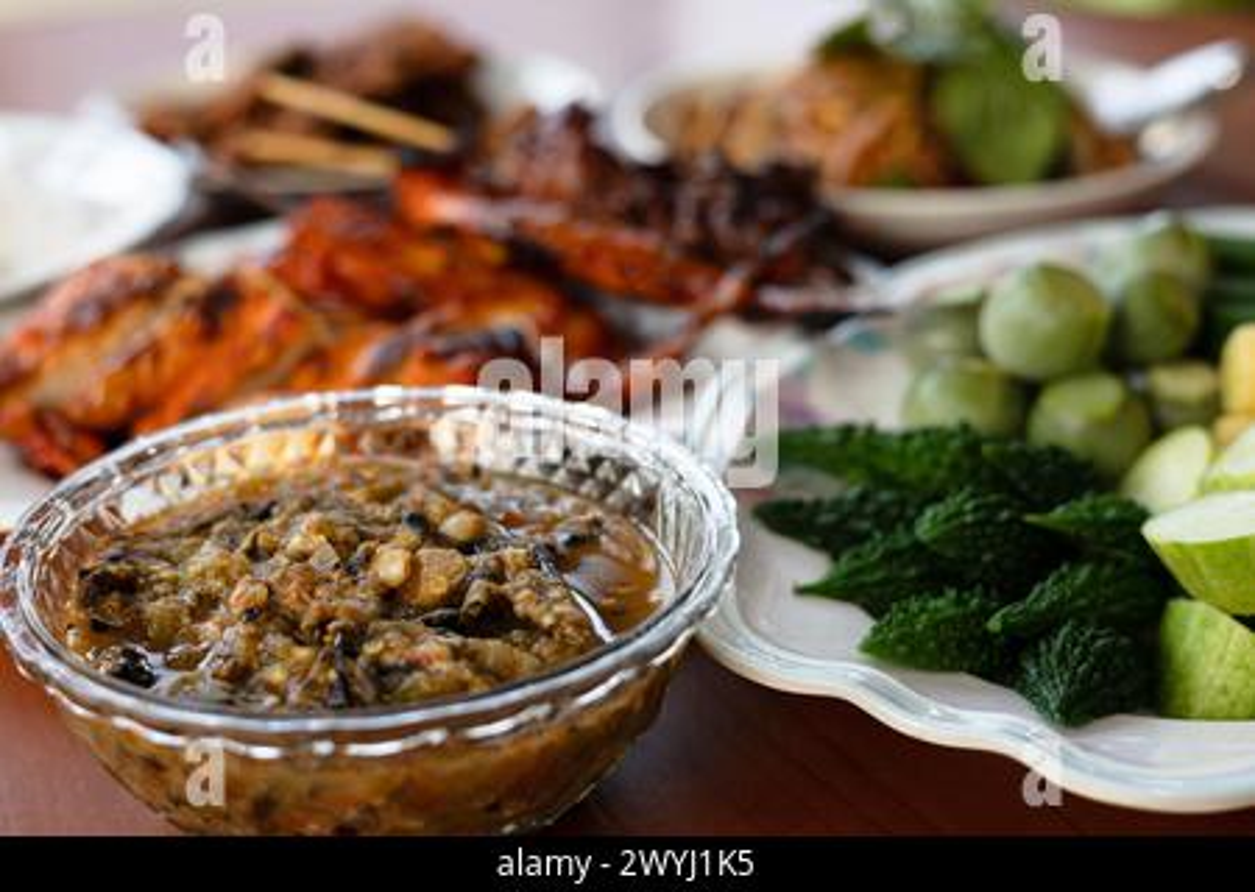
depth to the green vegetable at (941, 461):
63 cm.
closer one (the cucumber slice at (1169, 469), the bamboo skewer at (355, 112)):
The cucumber slice.
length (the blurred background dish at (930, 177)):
19 cm.
